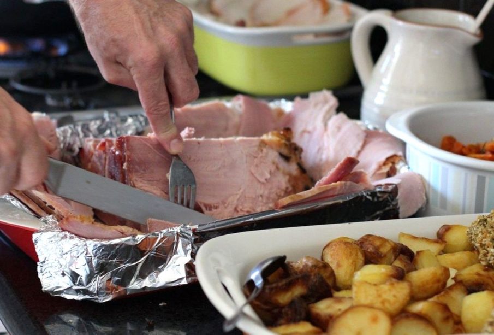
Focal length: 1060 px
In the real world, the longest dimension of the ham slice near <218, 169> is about 8.2 inches.
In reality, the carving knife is 1.1 inches wide.
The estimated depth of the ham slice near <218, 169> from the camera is 42.8 inches.
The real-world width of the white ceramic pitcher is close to 5.6 inches.
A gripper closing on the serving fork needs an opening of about 1.0 inches.
